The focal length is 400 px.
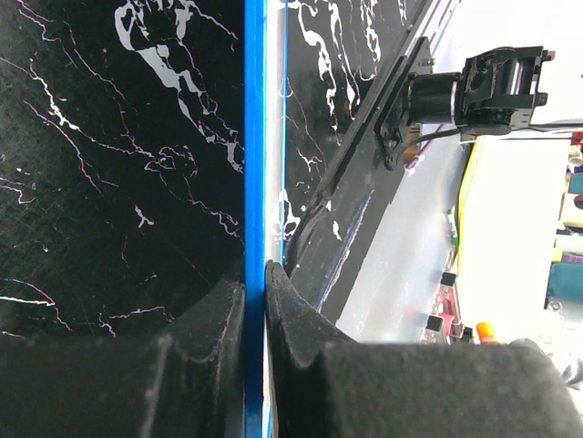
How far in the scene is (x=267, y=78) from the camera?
10.7cm

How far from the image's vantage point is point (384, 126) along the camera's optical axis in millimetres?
479

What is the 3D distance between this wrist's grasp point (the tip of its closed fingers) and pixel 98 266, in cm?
9.7

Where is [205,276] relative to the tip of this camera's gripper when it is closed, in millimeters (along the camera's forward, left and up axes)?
(114, 44, -19)

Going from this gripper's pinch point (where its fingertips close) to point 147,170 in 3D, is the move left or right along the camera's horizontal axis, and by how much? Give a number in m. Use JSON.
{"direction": "left", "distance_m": 0.066}

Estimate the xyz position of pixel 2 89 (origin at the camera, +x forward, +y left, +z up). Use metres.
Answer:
(0.150, 0.117, 0.052)

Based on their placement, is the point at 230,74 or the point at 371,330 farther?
the point at 371,330

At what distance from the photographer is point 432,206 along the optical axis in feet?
2.391

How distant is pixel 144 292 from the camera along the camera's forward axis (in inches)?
8.73

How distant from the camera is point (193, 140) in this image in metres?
0.238

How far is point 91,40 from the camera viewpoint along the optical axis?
178mm

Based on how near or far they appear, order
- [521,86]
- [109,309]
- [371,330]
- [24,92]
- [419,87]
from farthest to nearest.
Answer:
[371,330] > [419,87] > [521,86] > [109,309] > [24,92]

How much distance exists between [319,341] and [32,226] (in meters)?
0.151

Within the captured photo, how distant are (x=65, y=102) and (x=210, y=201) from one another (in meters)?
0.108

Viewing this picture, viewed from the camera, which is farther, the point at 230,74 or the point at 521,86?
the point at 521,86

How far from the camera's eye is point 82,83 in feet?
0.579

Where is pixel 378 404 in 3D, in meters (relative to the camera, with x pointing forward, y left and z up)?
(0.030, -0.007, -0.014)

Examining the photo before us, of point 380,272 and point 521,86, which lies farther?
point 380,272

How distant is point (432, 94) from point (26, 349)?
20.89 inches

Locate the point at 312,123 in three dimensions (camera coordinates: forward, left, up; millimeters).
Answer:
(352, -18, 84)

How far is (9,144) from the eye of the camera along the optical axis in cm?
15.4

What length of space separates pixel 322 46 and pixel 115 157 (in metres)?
0.227

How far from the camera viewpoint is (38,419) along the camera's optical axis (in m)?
0.028

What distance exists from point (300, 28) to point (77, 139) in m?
0.210

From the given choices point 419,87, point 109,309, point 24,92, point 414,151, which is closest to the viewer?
point 24,92

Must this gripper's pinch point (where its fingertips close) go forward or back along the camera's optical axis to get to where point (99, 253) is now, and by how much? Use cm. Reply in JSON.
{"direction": "forward", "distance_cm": 4.6}

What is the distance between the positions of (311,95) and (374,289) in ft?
0.965
